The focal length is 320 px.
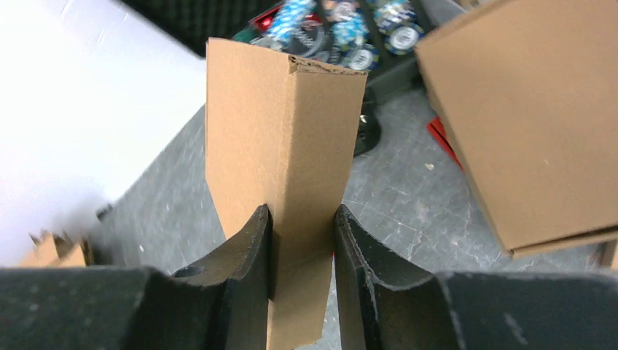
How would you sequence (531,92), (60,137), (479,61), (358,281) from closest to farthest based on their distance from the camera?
1. (358,281)
2. (531,92)
3. (479,61)
4. (60,137)

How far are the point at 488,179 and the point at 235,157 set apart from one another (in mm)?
188

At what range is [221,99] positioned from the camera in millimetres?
222

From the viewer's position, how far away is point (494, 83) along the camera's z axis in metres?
0.251

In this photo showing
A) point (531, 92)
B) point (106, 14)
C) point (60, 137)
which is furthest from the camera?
point (60, 137)

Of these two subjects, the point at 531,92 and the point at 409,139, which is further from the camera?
the point at 409,139

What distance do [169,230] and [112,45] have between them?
0.313m

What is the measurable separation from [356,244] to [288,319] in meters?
0.066

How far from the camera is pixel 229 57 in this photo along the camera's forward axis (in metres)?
0.197

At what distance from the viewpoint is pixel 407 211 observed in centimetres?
35.0

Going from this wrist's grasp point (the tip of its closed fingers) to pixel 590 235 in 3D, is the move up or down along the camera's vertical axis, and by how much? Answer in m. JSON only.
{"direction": "down", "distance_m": 0.022}

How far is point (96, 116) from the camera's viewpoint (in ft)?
1.778

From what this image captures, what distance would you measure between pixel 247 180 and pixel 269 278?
77mm

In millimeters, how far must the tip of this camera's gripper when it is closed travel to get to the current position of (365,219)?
238

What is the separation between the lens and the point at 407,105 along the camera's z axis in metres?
0.380

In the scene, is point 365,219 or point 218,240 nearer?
point 365,219

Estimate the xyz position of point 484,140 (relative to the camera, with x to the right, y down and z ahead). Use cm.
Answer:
(13.9, -2.8, 24.6)

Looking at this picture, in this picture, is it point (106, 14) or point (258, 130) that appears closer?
point (258, 130)

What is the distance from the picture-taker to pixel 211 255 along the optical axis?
8.7 centimetres

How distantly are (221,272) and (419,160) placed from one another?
1.059 feet

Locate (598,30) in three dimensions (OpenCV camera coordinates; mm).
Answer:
(208, -104, 224)

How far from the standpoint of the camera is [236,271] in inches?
2.91

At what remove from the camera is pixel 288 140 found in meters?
0.109

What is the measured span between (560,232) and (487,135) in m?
0.084

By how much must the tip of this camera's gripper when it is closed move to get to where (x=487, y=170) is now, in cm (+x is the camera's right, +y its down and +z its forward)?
(14.0, -2.1, 9.1)

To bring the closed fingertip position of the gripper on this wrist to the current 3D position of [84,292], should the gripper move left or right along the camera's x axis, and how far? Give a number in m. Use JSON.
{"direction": "left", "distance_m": 0.021}

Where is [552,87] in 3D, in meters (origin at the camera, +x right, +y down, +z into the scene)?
(0.181, -0.066, 0.230)
